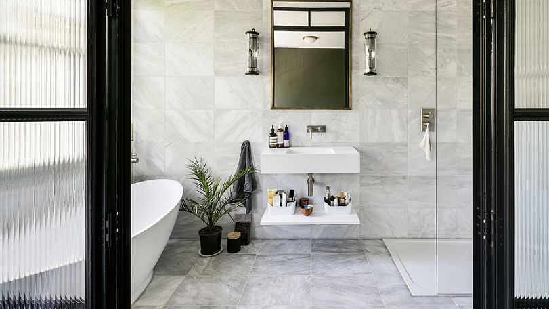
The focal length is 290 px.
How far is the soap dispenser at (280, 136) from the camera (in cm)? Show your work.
Endpoints: (280, 121), (280, 147)
Real size: about 21.5 cm
Size in pixels = 147 - 121 = 26 px
Depth = focal length * real size / size in pixels = 290 * 21.5 / 26 = 239.8 cm
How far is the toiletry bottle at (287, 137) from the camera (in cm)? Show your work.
Endpoints: (286, 124), (286, 147)
Real size: about 18.8 cm
Size in pixels = 147 - 124 = 23 px
Depth = focal length * real size / size in pixels = 290 * 18.8 / 23 = 237.0 cm
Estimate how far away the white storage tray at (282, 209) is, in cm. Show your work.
Endpoints: (266, 209), (295, 208)
Real size: about 21.7 cm
Size in pixels = sqrt((295 - 266)^2 + (209 - 208)^2) = 29 px
Depth = focal length * real size / size in pixels = 290 * 21.7 / 29 = 217.0 cm
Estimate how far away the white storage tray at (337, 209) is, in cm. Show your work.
Endpoints: (323, 208), (351, 209)
Real size: about 21.1 cm
Size in pixels = sqrt((351 - 323)^2 + (209 - 208)^2) = 28 px
Depth = focal length * real size / size in pixels = 290 * 21.1 / 28 = 218.5 cm
